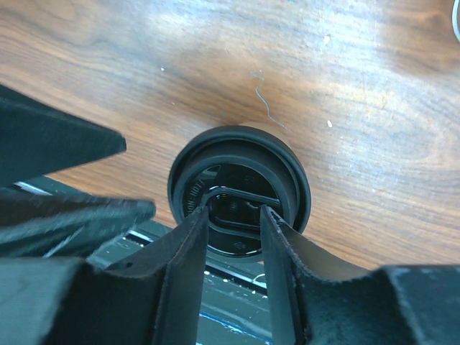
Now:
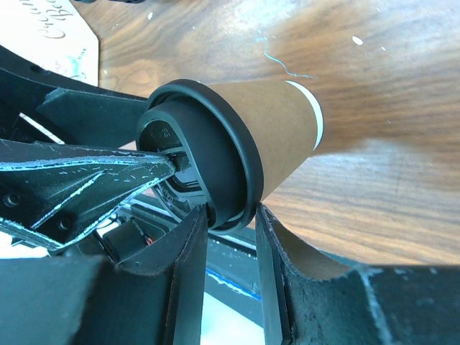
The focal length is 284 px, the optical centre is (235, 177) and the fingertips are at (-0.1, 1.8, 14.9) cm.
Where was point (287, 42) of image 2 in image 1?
[281, 94]
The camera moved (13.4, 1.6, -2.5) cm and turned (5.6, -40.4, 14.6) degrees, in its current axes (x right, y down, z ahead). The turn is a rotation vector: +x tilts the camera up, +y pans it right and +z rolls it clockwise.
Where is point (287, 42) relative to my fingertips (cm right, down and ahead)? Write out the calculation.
Match in image 1: (281, 94)
Lens distortion: small
Without the rotation = (281, 94) rotated by (-5.6, 40.4, -14.6) degrees = (521, 48)
Disparity in x = 521 − 287 = 234 px
Pixels from centre = 521 − 235 = 286 px
Depth = (focal length × move right − pixels from centre × move ahead) / disparity = (284 × 13.4 − 286 × (-2.5)) / 234 = (3805.6 − (-715)) / 234 = 4520.6 / 234 = 19.3 cm
Right of the camera = (x − centre x) × depth / focal length = (287 − 235) × 19.3 / 284 = 3.5 cm
Down from the camera = (y − centre y) × depth / focal length = (42 − 177) × 19.3 / 284 = -9.2 cm
Offset = (right, down, depth) − fingertips = (3.5, -9.2, 19.3) − (-0.1, 1.8, 14.9) = (3.6, -11.0, 4.4) cm
Between the fingers? no
